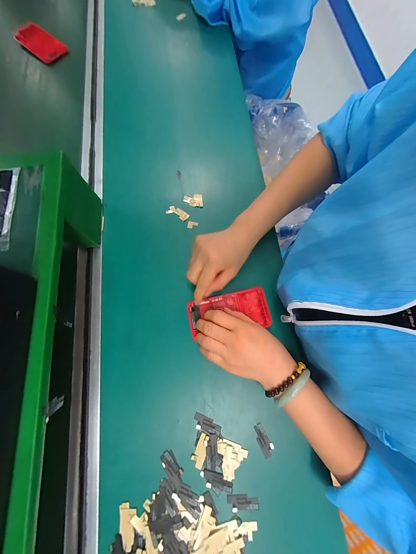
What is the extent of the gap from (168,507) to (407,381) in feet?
1.007

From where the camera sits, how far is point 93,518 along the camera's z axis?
0.250 m

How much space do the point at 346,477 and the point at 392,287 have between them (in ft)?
0.720

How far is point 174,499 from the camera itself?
257mm

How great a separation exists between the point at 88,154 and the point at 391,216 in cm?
48.3

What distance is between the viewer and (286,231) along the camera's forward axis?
53.4 centimetres

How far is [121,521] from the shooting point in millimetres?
248

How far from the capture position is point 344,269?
0.679ft

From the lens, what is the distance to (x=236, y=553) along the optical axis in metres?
0.244

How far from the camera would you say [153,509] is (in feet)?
0.834

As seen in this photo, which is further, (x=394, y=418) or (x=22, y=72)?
(x=22, y=72)

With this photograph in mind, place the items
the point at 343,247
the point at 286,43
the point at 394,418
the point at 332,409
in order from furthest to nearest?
the point at 286,43
the point at 332,409
the point at 343,247
the point at 394,418

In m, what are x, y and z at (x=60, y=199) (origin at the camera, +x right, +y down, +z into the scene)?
(-0.185, -0.097, 0.254)

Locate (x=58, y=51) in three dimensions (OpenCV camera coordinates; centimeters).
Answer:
(-34.6, -52.2, 47.0)

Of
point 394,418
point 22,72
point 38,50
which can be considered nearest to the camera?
point 394,418

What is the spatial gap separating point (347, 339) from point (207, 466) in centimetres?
24.5

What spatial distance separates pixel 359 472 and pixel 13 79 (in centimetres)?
151.7

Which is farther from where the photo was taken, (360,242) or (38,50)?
(38,50)

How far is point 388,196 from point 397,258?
60 millimetres

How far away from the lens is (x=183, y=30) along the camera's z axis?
0.514 m

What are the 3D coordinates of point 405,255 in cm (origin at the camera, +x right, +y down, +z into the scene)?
(15.8, -1.8, 16.3)

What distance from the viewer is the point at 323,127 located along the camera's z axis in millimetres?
288

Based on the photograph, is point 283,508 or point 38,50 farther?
point 38,50
